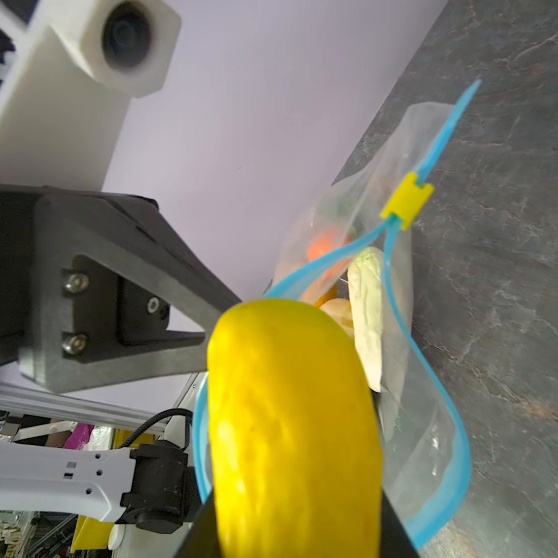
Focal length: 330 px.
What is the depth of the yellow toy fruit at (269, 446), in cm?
6.6
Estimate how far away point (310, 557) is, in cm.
5.9
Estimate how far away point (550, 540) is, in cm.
19.4
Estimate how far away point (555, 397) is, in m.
0.21
